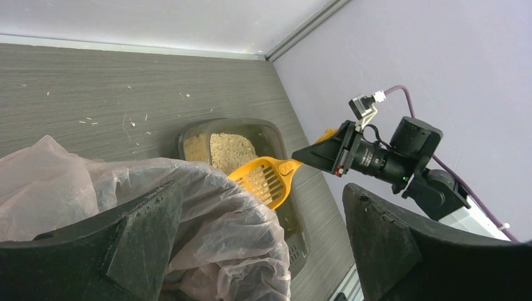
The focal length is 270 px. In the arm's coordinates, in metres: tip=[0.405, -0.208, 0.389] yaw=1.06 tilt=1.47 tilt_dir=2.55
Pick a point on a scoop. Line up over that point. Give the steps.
Scoop: at (265, 175)
Going straight down, the gripper lands at: (91, 268)
Offset right in the picture ≈ 0.223 m
Offset up in the picture ≈ 0.180 m
Picture right, in the arm's axes = (cos(yaw), sin(yaw)) = (cos(1.06), sin(1.06)) = (0.489, 0.872)
Picture up, in the arm's axes = (-sin(yaw), cos(yaw)) = (-0.872, 0.489)
Move = offset right × picture right + offset up × picture up = 0.223 × (0.489, 0.872) + 0.180 × (-0.872, 0.489) = (-0.048, 0.282) m
Target = tip + move = (0.405, -0.208) + (-0.048, 0.282) = (0.357, 0.074) m
Distance to move = √((-0.048)² + 0.282²) = 0.286 m
Lined up before moving (within 0.02 m)? 0.286 ≥ 0.02, so no
